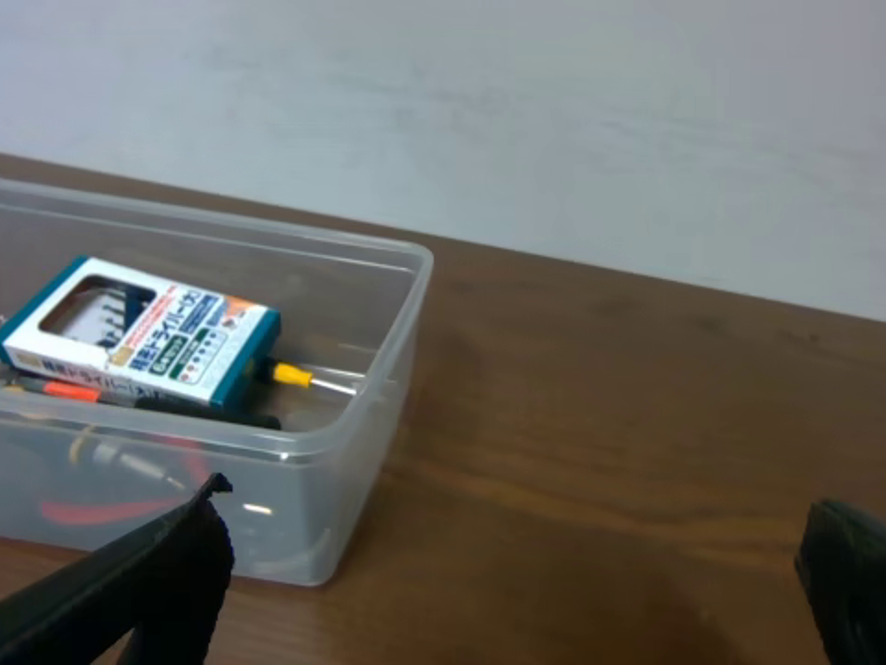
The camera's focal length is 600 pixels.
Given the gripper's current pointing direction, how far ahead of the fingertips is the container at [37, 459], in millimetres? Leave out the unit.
121
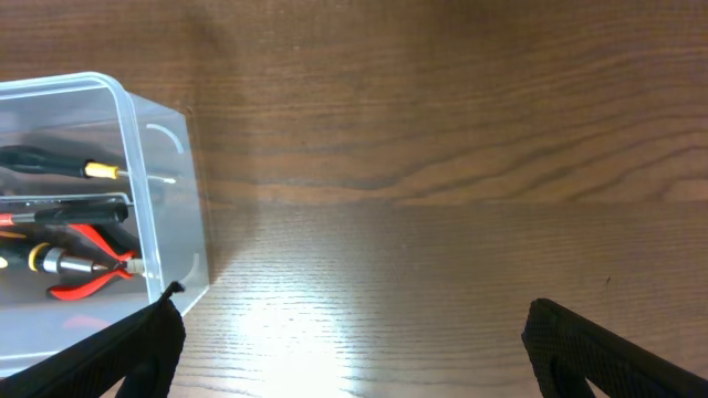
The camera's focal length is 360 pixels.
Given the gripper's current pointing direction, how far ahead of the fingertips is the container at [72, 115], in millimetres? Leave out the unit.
240
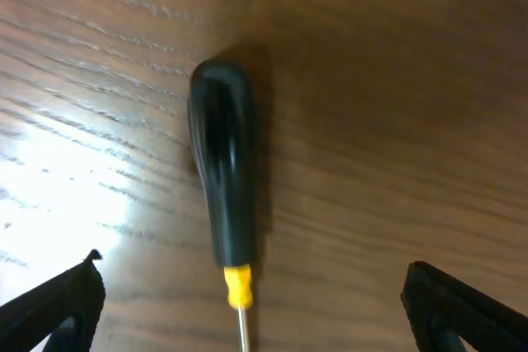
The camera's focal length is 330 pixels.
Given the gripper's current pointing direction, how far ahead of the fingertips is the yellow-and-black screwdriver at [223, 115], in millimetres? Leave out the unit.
33
